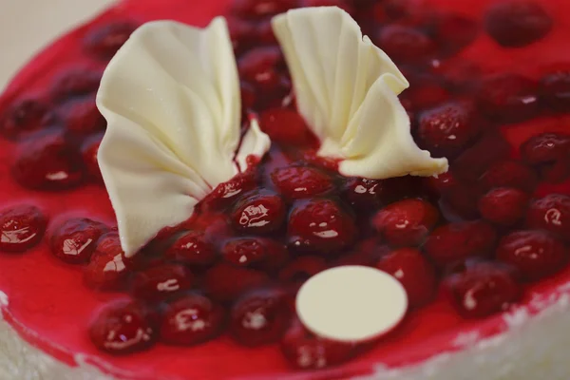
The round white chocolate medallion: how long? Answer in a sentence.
From one end to the other, the round white chocolate medallion is roughly 1.2 inches.
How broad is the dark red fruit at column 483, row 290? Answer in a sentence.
For the dark red fruit at column 483, row 290, the width is 0.8 inches.
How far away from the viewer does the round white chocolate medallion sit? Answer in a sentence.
The z-distance from the camera to the round white chocolate medallion is 14.9 inches.
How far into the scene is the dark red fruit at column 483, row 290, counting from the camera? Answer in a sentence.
The dark red fruit at column 483, row 290 has a depth from the camera of 14.6 inches.
